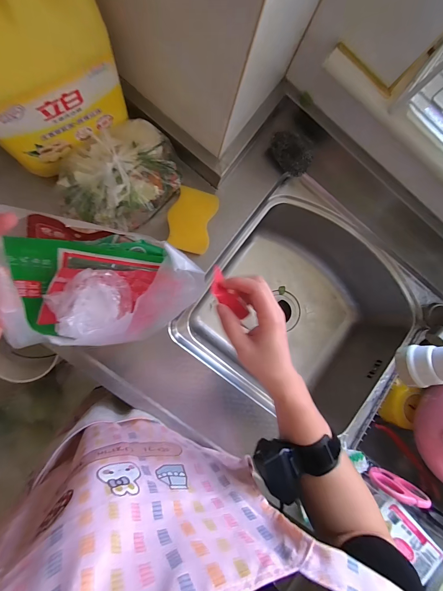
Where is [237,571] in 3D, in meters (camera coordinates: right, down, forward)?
(0.012, 0.203, 0.208)

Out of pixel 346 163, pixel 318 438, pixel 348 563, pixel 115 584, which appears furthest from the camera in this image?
pixel 346 163

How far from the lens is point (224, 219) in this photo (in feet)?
1.686

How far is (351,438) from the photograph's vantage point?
54.9 cm

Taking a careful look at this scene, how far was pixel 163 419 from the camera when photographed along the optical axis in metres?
0.477

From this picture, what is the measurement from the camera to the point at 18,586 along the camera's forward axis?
7.38 inches

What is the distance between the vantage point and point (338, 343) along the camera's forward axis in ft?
2.348

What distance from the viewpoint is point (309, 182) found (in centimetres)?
54.8

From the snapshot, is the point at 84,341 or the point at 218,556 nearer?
the point at 218,556

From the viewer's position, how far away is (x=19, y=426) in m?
1.026

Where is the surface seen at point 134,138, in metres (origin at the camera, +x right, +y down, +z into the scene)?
(-0.131, -0.238, 0.427)

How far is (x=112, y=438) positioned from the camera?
1.188 feet

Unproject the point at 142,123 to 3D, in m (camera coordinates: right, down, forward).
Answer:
(-0.118, -0.258, 0.423)

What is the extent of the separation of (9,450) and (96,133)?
1175mm

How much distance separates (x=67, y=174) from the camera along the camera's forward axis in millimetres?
402

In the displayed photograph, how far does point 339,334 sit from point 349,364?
0.097 metres

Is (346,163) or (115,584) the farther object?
(346,163)

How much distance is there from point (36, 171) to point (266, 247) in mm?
479

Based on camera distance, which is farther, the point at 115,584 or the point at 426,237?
the point at 426,237

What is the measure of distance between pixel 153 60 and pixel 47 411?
1201 mm

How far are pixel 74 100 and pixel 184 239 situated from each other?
22.6 centimetres

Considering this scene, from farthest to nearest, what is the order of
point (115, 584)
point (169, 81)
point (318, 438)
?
point (169, 81)
point (318, 438)
point (115, 584)
